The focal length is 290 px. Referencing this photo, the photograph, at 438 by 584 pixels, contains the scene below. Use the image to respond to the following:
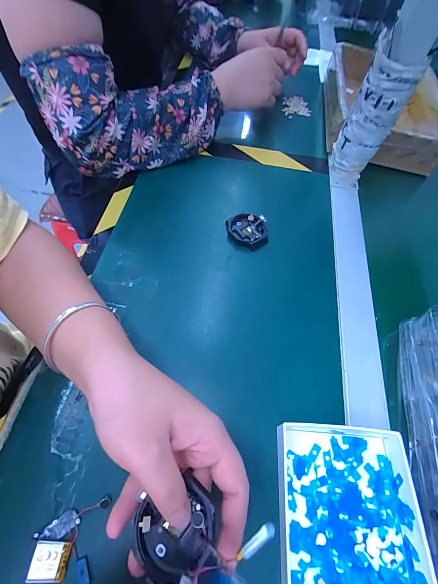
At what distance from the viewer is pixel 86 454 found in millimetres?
238

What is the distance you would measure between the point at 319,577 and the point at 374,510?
0.064 meters

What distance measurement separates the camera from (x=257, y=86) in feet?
1.529

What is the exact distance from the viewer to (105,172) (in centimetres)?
42.0

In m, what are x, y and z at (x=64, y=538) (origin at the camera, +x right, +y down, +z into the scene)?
(-0.112, 0.179, 0.209)

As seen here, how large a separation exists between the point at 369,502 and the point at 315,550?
0.186 ft

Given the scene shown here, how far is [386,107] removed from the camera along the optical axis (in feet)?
1.143

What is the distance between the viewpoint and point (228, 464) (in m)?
0.178

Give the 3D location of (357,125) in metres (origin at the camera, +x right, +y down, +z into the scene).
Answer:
(0.183, -0.220, 0.381)

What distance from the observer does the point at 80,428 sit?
0.812 feet

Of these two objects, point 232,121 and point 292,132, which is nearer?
point 232,121

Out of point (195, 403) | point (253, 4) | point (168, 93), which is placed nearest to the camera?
point (195, 403)

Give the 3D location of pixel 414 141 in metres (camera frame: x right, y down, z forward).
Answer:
(0.295, -0.227, 0.434)

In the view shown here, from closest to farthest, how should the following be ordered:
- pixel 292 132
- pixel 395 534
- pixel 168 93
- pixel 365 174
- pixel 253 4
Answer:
pixel 395 534 < pixel 168 93 < pixel 365 174 < pixel 292 132 < pixel 253 4

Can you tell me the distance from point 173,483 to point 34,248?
226mm

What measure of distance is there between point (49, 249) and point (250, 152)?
1.140ft

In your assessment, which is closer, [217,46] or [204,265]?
[204,265]

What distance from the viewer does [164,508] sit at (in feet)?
0.541

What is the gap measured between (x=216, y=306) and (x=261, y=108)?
37.6cm

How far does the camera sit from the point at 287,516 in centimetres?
22.7

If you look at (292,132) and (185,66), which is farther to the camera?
(185,66)

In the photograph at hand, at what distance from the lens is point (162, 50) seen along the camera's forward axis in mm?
619

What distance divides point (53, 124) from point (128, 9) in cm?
30.7
